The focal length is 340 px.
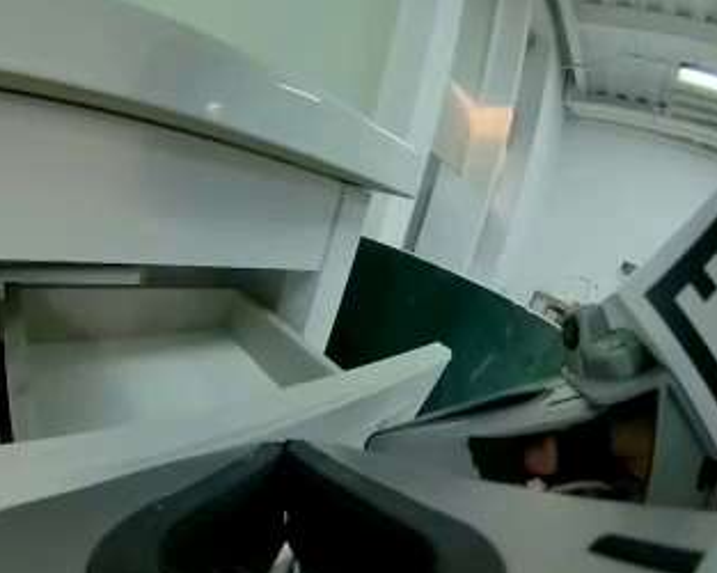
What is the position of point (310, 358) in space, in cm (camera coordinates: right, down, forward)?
(-4.4, 6.9, 32.0)

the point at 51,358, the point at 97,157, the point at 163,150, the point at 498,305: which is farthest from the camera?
the point at 498,305

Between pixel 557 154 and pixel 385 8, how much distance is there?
3209 mm

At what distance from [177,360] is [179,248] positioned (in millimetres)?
145

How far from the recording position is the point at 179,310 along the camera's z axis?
33.7cm

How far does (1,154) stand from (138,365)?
218 mm

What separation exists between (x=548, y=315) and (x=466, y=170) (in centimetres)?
116.3

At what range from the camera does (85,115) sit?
0.134 meters

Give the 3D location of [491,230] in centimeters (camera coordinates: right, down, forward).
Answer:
(106.9, -44.2, 275.2)

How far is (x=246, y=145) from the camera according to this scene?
216 millimetres

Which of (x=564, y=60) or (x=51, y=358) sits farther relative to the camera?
(x=564, y=60)

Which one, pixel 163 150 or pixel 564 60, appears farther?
pixel 564 60

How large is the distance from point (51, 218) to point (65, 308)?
148 mm

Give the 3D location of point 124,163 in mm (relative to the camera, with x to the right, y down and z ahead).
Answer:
(-131, -72, 162)

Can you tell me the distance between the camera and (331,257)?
0.346 meters

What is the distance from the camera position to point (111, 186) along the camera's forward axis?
16.0 cm

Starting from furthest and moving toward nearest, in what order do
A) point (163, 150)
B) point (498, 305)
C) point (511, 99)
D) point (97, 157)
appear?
1. point (511, 99)
2. point (498, 305)
3. point (163, 150)
4. point (97, 157)

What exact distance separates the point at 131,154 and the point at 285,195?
130 millimetres

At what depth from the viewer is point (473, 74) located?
1884 millimetres

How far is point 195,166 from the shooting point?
200 millimetres

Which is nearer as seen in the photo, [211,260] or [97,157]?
[97,157]

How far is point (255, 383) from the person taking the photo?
325mm

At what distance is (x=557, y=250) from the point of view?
3.622 meters
